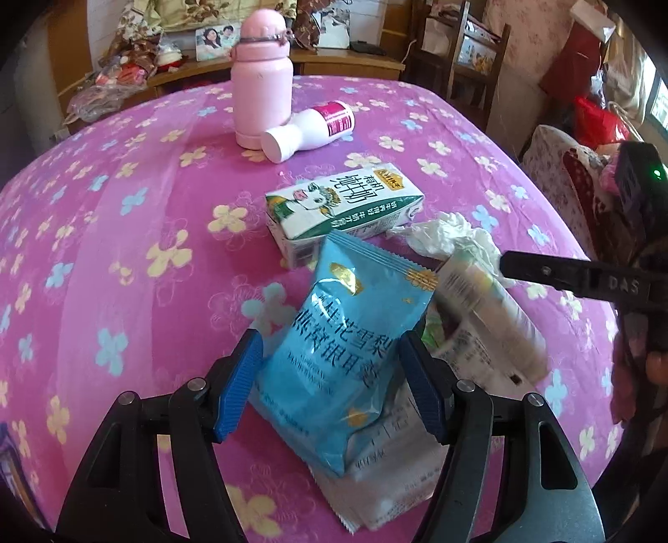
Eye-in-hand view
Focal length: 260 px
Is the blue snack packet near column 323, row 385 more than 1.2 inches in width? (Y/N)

Y.

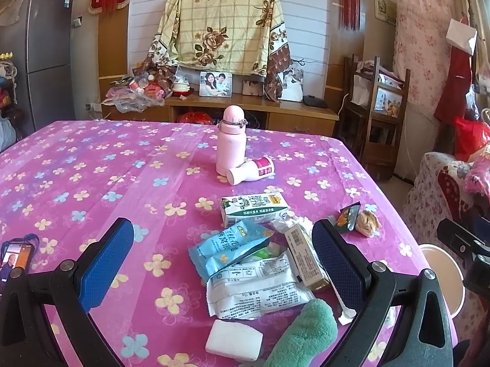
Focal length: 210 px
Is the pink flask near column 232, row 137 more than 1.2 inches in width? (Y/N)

Y.

